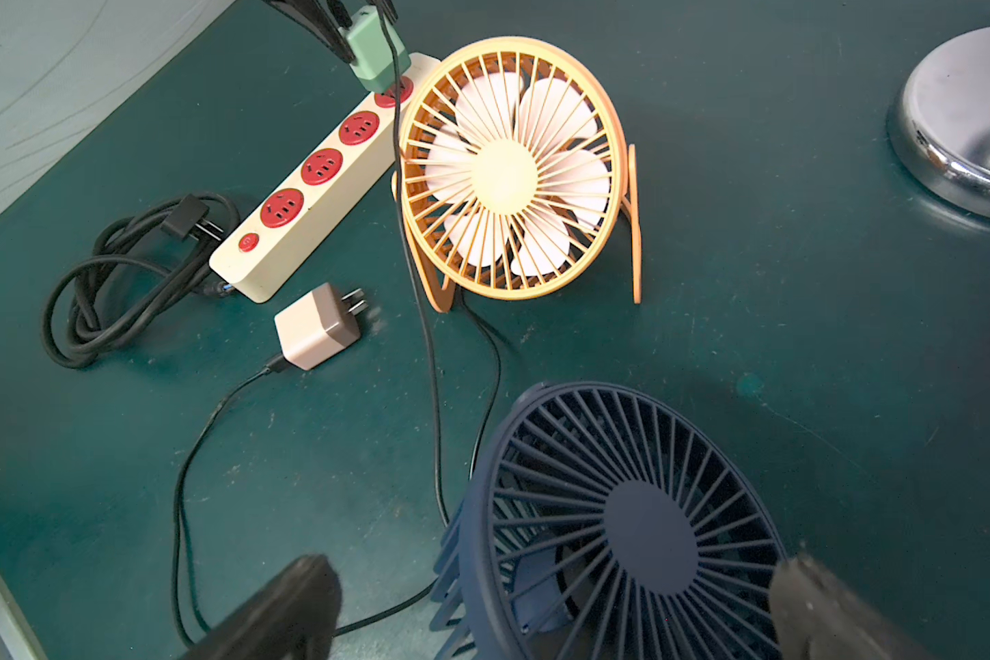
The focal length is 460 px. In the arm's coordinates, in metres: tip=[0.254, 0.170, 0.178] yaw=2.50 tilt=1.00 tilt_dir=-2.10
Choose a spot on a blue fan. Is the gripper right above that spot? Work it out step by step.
Blue fan: pixel (610, 553)
Spot straight below the gripper: (576, 596)
Gap right in the image ≈ 0.011 m
Gap up in the image ≈ 0.012 m
Image right, in the arm's axes = (cos(yaw), sin(yaw)) = (cos(2.50), sin(2.50)) = (-0.801, 0.598)
Image up, in the arm's axes = (-sin(yaw), cos(yaw)) = (-0.598, -0.801)
Move = gap right × image right + gap up × image up = 0.011 × (-0.801, 0.598) + 0.012 × (-0.598, -0.801) = (-0.016, -0.003) m
Target = tip + move = (0.254, 0.170) + (-0.016, -0.003) = (0.238, 0.167) m
Distance to move = √((-0.016)² + (-0.003)²) = 0.016 m
Lined up (within 0.02 m)? 0.016 < 0.02, so yes
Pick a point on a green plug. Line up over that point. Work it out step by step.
Green plug: pixel (374, 66)
Spot straight below the gripper: (576, 596)
Gap right in the image ≈ -0.157 m
Gap up in the image ≈ 0.347 m
Image right, in the arm's axes = (cos(yaw), sin(yaw)) = (cos(2.50), sin(2.50)) = (-0.801, 0.598)
Image up, in the arm's axes = (-sin(yaw), cos(yaw)) = (-0.598, -0.801)
Move = gap right × image right + gap up × image up = -0.157 × (-0.801, 0.598) + 0.347 × (-0.598, -0.801) = (-0.082, -0.372) m
Target = tip + move = (0.254, 0.170) + (-0.082, -0.372) = (0.172, -0.202) m
Distance to move = √((-0.082)² + (-0.372)²) = 0.381 m
Lined up already (within 0.02 m)? 0.381 ≥ 0.02, so no
